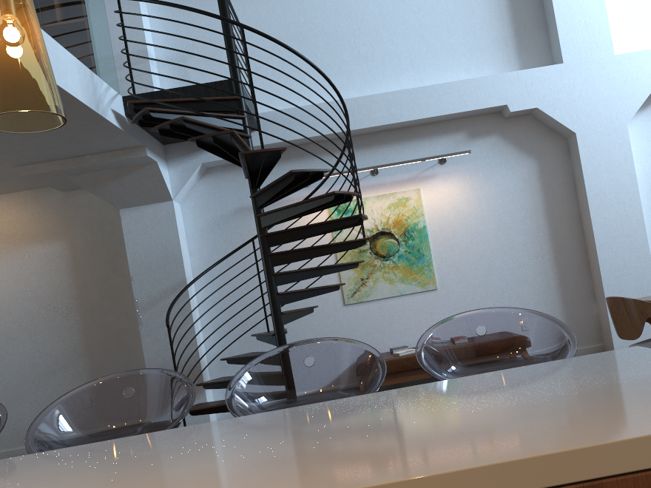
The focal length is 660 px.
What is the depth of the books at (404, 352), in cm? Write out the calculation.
Endpoints: (392, 354), (415, 350)
True span ≈ 25.3 cm
Span in pixels = sqrt((415 - 392)^2 + (354 - 350)^2) = 23 px
Depth = focal length * true span / span in pixels = 660 * 25.3 / 23 = 726.0 cm
